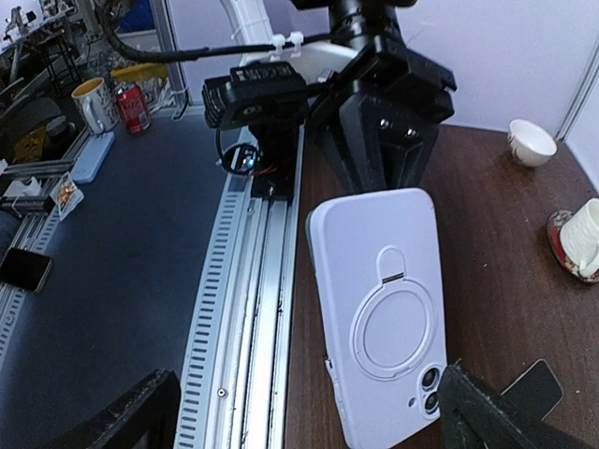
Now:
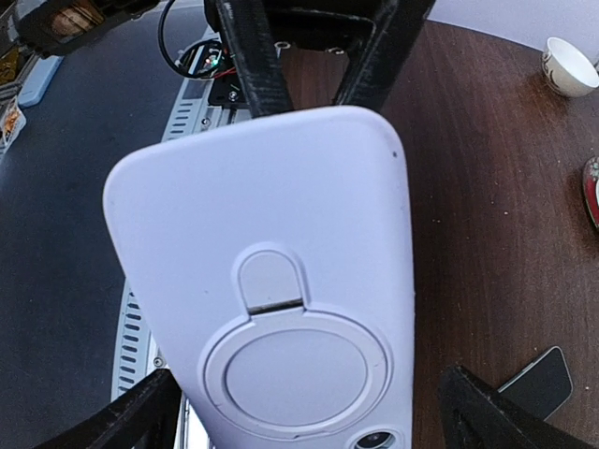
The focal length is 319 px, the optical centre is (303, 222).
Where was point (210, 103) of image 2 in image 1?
[252, 195]
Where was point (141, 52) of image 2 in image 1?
[186, 149]
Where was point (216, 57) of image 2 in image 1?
[251, 158]
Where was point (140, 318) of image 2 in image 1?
[205, 360]
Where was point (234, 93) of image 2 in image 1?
[272, 188]
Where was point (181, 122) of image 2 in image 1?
[229, 209]
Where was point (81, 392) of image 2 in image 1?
hidden
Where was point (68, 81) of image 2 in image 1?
[119, 166]
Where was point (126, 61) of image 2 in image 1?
[173, 155]
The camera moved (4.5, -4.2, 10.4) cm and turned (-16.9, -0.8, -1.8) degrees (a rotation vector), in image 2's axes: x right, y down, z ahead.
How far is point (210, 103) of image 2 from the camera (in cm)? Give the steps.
Match in image 1: (252, 195)
Lens distortion: too large to triangulate
Depth ≈ 36.4 cm
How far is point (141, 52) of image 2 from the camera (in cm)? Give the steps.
Match in image 1: (186, 149)
Lens distortion: too large to triangulate
Depth ≈ 41.7 cm
